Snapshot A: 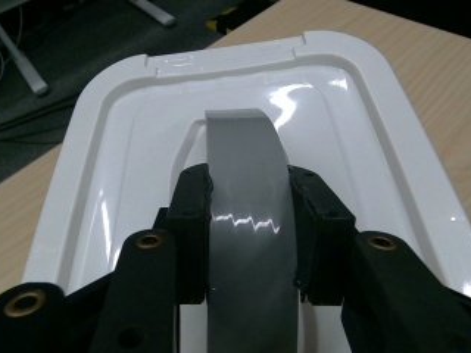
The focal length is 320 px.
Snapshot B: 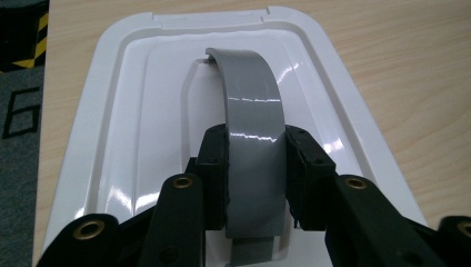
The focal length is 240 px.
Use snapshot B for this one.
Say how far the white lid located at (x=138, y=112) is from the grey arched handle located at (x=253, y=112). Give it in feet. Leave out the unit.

0.3

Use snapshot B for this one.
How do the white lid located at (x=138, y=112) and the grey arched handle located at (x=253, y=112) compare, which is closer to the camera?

grey arched handle

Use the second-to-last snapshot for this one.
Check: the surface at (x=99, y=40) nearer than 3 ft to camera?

no

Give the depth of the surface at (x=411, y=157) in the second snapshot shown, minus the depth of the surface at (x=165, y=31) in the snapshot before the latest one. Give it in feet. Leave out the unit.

-5.1

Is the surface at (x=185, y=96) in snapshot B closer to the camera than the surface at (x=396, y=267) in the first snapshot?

no

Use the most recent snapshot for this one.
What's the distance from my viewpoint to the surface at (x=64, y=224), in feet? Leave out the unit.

0.4

